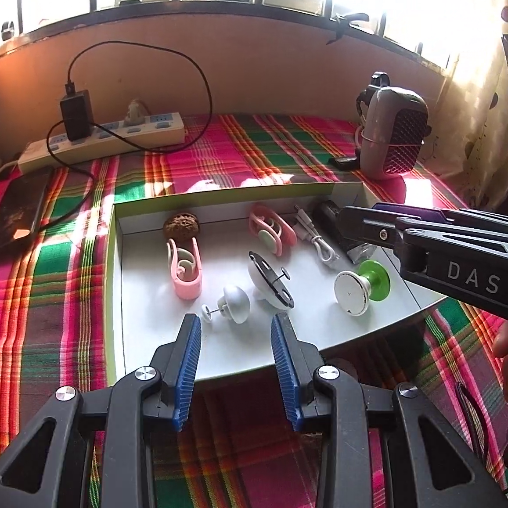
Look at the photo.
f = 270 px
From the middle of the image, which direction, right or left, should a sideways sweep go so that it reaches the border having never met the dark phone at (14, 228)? right
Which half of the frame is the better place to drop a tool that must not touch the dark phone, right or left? right
